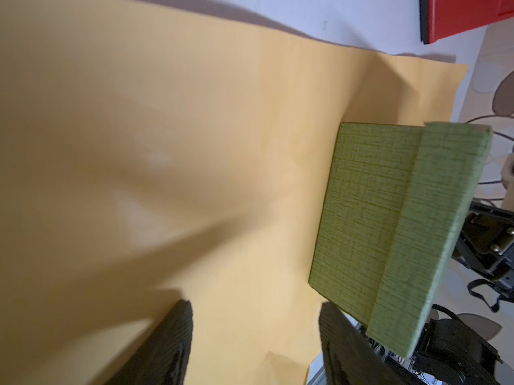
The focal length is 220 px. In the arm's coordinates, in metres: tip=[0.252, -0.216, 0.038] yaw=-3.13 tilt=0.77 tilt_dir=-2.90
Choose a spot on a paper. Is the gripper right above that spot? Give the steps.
Paper: pixel (143, 123)
Going straight down, the gripper lands at: (217, 281)
Gap right in the image: about -0.026 m
Gap up in the image: about 0.075 m
Image right, in the arm's axes = (cos(yaw), sin(yaw)) = (cos(-3.13), sin(-3.13)) = (-1.000, -0.012)
Image up, in the arm's axes = (-sin(yaw), cos(yaw)) = (0.012, -1.000)
Move = gap right * image right + gap up * image up = -0.026 * (-1.000, -0.012) + 0.075 * (0.012, -1.000) = (0.027, -0.075) m
New position = tip + move = (0.252, -0.216) + (0.027, -0.075) = (0.279, -0.291) m
Length of the move = sqrt(0.027^2 + (-0.075)^2) = 0.080 m
Lined up (within 0.02 m)? 0.080 >= 0.02, so no
